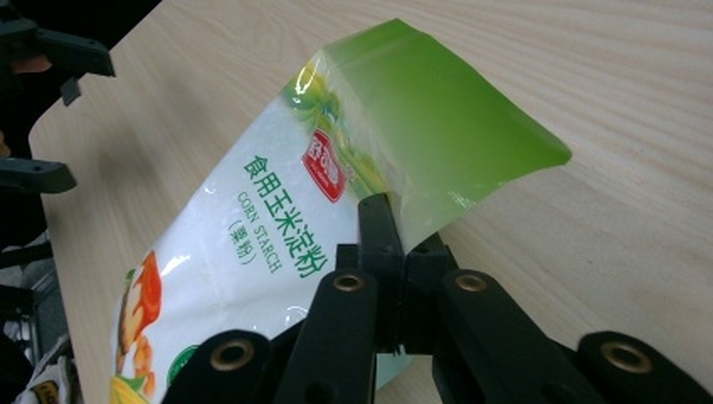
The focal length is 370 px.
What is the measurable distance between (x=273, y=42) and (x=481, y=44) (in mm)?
166

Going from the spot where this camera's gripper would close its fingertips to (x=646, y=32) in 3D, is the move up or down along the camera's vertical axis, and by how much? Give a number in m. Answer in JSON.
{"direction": "up", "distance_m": 0.089}

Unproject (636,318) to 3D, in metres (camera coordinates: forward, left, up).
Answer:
(0.132, -0.102, -0.043)

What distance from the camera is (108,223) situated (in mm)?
278

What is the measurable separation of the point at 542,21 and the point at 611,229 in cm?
12.5

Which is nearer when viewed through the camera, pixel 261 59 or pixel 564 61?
pixel 564 61

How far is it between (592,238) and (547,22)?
0.126 meters

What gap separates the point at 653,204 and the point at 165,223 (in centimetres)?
27.4

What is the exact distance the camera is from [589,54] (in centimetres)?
18.3

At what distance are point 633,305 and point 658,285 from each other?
0.038ft

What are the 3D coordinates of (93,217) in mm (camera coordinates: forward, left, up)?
(288, 208, -13)

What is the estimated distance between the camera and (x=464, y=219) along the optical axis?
17.2 cm

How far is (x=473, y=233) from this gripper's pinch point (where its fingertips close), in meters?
0.072

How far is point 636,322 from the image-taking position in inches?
5.17

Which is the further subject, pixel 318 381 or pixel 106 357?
pixel 106 357

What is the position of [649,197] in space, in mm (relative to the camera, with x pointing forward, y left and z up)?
(146, -119, 2)

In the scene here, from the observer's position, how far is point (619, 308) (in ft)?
0.443

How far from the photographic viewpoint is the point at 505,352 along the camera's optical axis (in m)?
0.054

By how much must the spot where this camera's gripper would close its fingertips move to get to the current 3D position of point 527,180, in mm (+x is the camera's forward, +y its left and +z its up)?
(56, -70, 16)

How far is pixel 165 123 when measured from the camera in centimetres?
30.5

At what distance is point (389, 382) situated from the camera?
15.3 cm

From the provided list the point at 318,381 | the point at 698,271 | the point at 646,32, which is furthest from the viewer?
the point at 646,32

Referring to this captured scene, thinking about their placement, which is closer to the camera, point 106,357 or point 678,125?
point 678,125

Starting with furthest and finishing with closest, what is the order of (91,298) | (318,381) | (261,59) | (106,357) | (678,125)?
(261,59) → (91,298) → (106,357) → (678,125) → (318,381)

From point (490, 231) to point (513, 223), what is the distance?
1.1 cm

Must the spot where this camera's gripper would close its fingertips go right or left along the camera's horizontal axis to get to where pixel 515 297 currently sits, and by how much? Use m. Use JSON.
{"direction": "right", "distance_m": 0.057}

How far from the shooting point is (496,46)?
20.7cm
